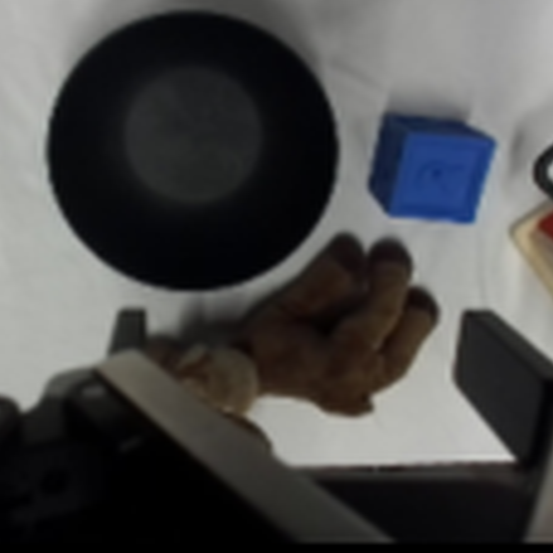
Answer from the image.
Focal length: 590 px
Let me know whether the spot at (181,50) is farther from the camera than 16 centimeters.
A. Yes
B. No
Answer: A
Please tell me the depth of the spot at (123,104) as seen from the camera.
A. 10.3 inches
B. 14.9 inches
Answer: B
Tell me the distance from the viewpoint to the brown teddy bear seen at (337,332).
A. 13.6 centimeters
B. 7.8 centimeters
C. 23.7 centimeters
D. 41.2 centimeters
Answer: D
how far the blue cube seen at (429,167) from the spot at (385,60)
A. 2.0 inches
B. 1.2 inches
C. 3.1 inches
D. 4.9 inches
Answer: C
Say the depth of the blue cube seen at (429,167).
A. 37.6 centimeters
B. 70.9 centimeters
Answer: A
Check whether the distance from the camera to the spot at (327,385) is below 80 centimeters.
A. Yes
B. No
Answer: A
